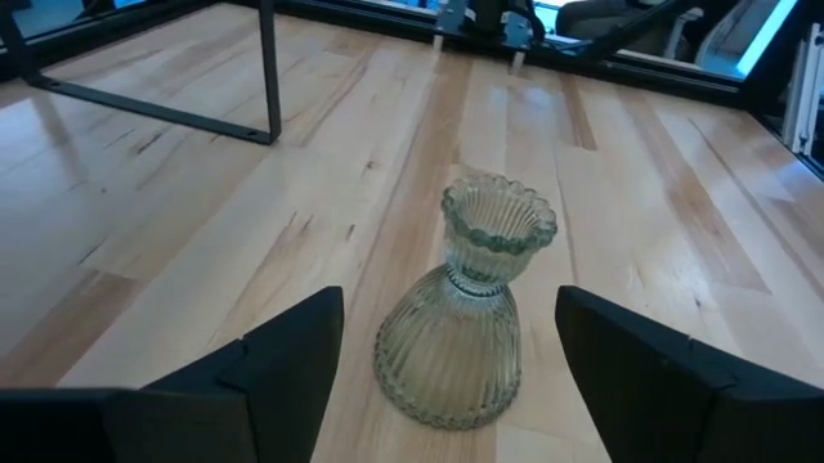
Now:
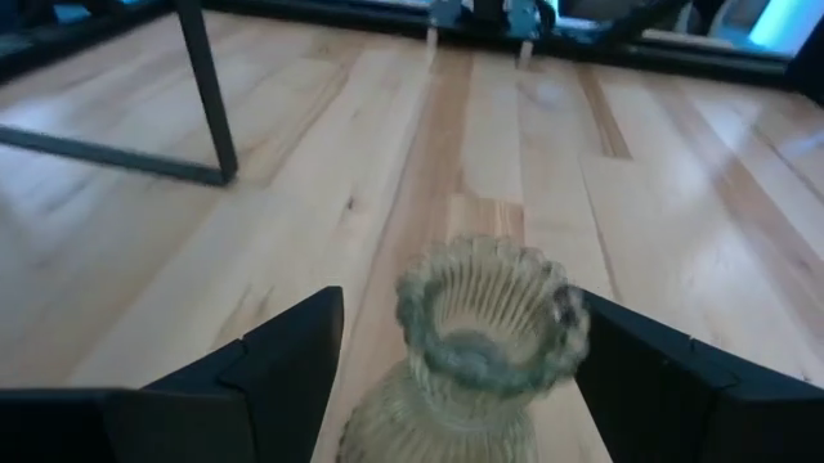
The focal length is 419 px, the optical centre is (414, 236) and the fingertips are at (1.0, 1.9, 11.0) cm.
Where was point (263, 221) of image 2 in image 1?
[301, 172]
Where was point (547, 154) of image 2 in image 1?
[529, 142]
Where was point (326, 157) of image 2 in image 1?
[349, 130]
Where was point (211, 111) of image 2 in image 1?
[272, 83]
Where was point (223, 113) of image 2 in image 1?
[276, 84]
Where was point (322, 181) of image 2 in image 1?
[347, 147]
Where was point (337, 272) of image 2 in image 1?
[360, 210]
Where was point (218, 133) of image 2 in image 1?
[271, 100]
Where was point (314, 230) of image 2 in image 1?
[342, 181]
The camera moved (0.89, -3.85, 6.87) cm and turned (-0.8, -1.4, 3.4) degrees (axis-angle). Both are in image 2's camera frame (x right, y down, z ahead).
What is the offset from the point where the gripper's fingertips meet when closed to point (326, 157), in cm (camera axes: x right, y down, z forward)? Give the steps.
In image 1: (349, 130)
Lens distortion: small
Corrected for the turn = (349, 130) rotated by (0.8, 1.4, -3.4) degrees = (353, 128)
Disparity in y = 128 - 157 = -29 px
Pixels from centre = 128 - 236 = -108 px
Depth = (focal length * move down - pixels from centre * move ahead) / disparity = (419 * (-3.85) - (-108) * 6.87) / (-29) = (-1613.15 - (-741.96)) / (-29) = -871.19 / (-29) = 30.0 cm
Right of the camera = (x - centre x) * depth / focal length = (326 - 414) * 30.0 / 419 = -6.3 cm
Down from the camera = (y - centre y) * depth / focal length = (157 - 236) * 30.0 / 419 = -5.7 cm
From the fingertips = (right, down, depth) - fingertips = (-6.3, -5.7, 30.0) - (1.0, 1.9, 11.0) = (-7.3, -7.6, 19.0) cm
Is that point where the fingertips would close? no
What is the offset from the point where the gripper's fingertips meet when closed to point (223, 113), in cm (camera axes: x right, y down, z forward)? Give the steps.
In image 1: (276, 84)
Lens distortion: small
Corrected for the turn = (276, 84) rotated by (0.8, 1.4, -3.4) degrees = (278, 87)
Disparity in x = 278 - 223 = 55 px
Pixels from centre = 278 - 414 = -136 px
Depth = (focal length * move right - pixels from centre * move ahead) / disparity = (419 * 0.89 - (-136) * 6.87) / 55 = (372.91 - (-934.32)) / 55 = 1307.23 / 55 = 23.8 cm
Right of the camera: about -11.0 cm
Down from the camera: about -7.1 cm
From the fingertips = (right, down, depth) - fingertips = (-11.0, -7.1, 23.8) - (1.0, 1.9, 11.0) = (-12.0, -9.0, 12.8) cm
Is that point where the fingertips would close? no
